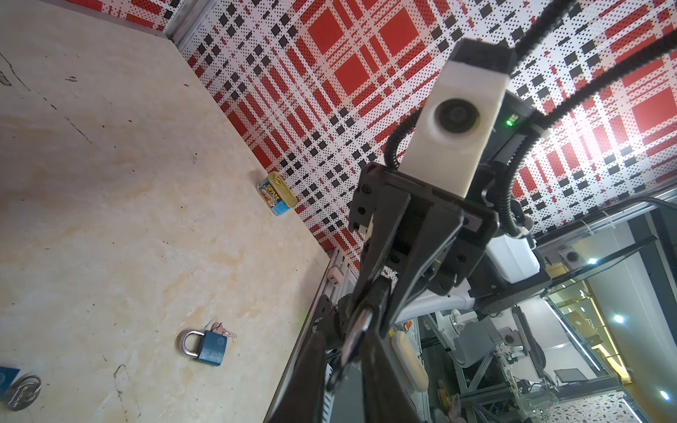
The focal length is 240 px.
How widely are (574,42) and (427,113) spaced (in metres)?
0.68

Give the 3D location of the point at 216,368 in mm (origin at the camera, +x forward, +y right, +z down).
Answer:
(344, -184, 216)

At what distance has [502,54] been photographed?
0.377 ft

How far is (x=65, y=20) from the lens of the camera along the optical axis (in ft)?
1.33

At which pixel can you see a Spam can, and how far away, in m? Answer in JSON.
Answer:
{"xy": [276, 194], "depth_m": 0.607}

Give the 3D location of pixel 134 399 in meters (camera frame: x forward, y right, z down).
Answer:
(0.263, -0.232, 0.197)

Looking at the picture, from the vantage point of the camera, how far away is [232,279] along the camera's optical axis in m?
0.43

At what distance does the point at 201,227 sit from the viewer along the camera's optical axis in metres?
0.43

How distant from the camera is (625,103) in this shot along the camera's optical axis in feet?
1.78

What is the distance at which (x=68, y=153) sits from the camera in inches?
12.60

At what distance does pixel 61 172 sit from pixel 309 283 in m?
0.47

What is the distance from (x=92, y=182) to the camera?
327 mm

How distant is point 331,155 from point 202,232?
0.40 meters

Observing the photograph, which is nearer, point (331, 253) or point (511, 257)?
point (511, 257)

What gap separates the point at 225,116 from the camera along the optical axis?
0.64 meters

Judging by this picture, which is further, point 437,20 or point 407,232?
point 437,20

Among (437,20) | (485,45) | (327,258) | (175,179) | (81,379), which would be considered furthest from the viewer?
(327,258)

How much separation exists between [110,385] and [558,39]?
933 mm

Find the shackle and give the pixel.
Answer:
[357,328]
